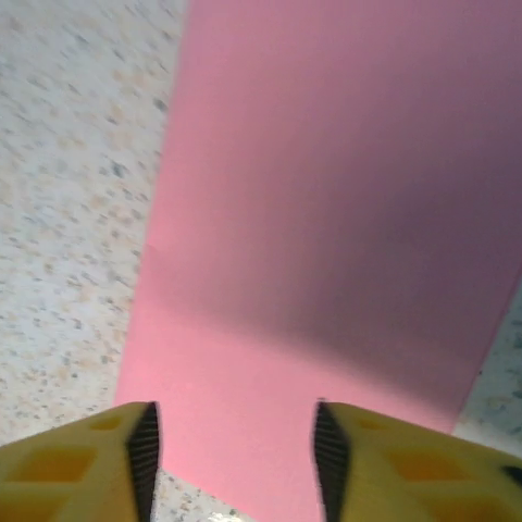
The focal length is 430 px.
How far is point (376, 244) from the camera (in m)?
0.106
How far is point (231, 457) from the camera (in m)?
0.135
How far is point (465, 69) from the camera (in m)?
0.092
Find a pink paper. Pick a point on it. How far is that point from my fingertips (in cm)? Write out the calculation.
Where the fingertips would meet: at (237, 423), depth ≈ 9.3 cm
Pink paper: at (368, 154), depth ≈ 10.4 cm
Ahead = object depth - fingertip depth = 10.4 - 9.3 = 1.1 cm
Right of the fingertips ≈ 3.2 cm
Down from the fingertips ≈ -6.2 cm
Distance = √(ahead² + right² + down²) = √(1.1² + 3.2² + (-6.2)²) = 7.1 cm
